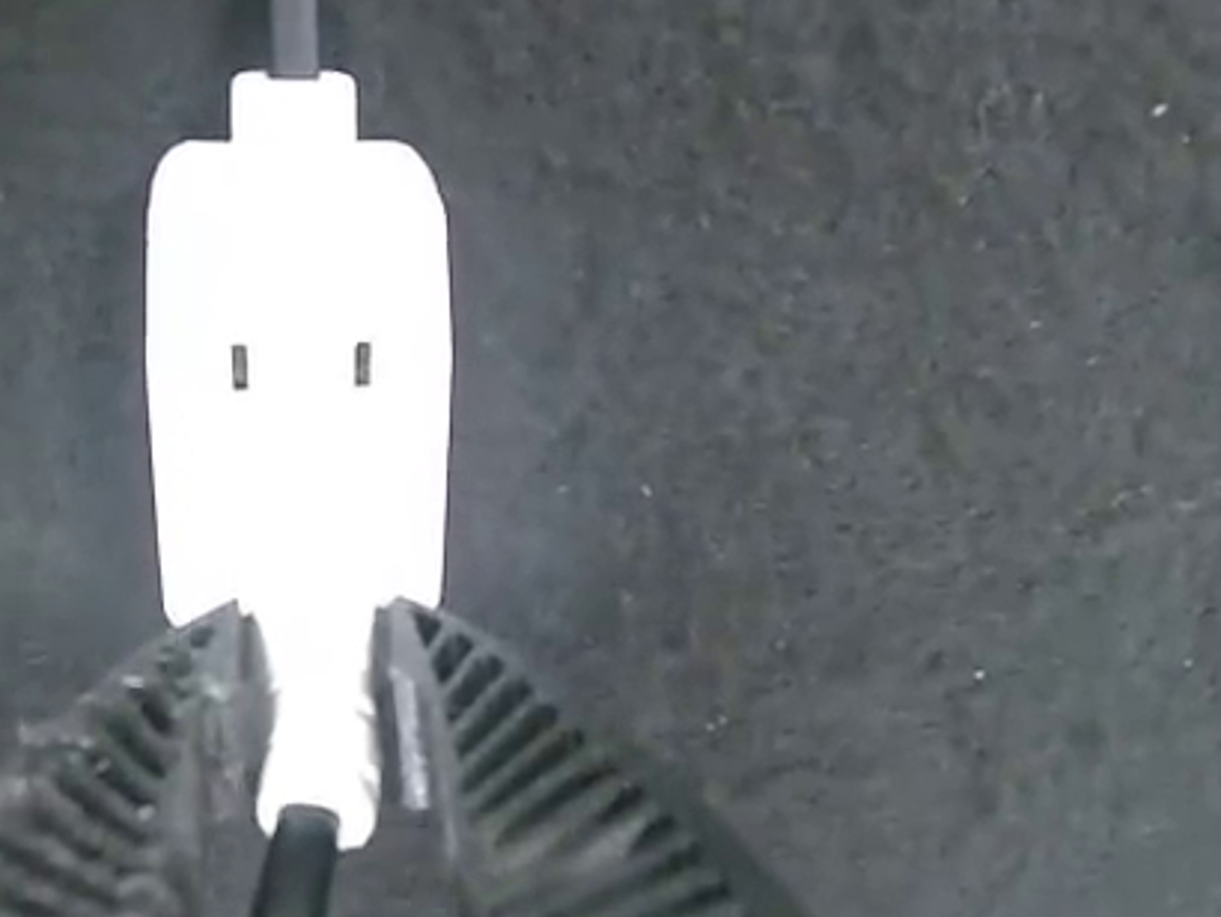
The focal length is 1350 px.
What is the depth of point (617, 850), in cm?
9.6
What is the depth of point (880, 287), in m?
0.150
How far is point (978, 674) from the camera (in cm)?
17.3
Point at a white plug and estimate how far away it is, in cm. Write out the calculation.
Pixel: (299, 346)
Endpoints: (153, 459), (445, 459)
Size in the image = 445 − 153 = 292 px
Physical size ≈ 3.2 cm
Depth = focal length × physical size / size in the image = 1350 × 3.2 / 292 = 14.8 cm
